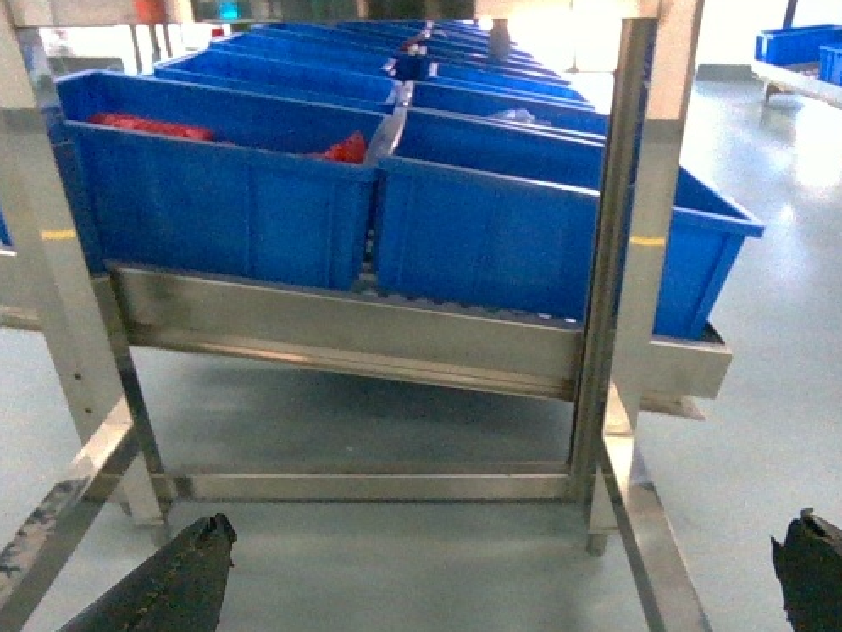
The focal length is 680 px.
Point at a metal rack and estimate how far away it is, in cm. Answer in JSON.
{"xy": [605, 363], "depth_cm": 75.1}
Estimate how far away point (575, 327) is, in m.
0.86
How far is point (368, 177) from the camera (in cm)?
78.7
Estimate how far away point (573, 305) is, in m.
0.90
